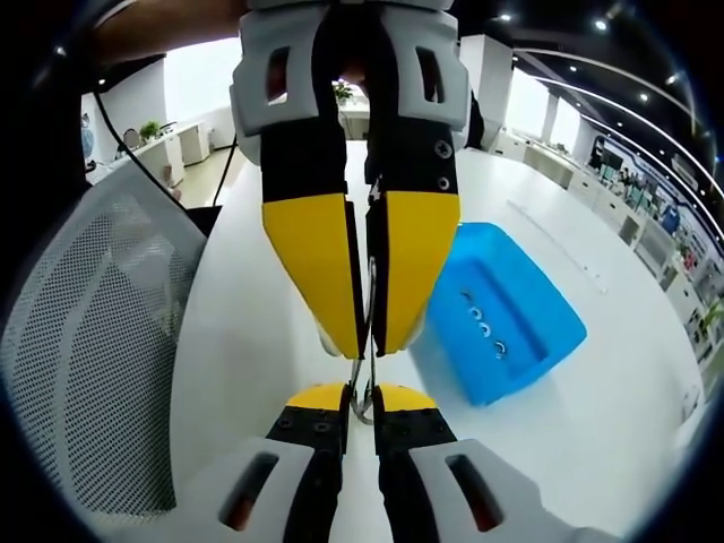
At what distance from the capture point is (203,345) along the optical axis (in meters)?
0.167

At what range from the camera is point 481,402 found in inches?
5.49

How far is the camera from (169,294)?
0.201 m

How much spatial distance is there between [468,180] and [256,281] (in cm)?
51.2

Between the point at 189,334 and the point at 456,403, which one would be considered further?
the point at 189,334

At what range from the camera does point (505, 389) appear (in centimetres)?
11.1

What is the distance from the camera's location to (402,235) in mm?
60

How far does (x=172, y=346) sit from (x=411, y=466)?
0.257m

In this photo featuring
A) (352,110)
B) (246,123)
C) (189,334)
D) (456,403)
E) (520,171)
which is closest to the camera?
(246,123)

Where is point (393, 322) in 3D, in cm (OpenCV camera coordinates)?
(0.8, 1.3, 6.7)

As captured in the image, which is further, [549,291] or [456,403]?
[549,291]

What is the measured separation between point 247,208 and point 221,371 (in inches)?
10.54

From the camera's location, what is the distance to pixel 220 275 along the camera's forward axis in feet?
0.752

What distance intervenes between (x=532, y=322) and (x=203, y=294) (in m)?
0.339

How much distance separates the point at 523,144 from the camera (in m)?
2.146

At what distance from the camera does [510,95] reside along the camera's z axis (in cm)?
282.4

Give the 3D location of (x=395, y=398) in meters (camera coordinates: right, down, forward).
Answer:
(0.013, 0.050, 0.088)
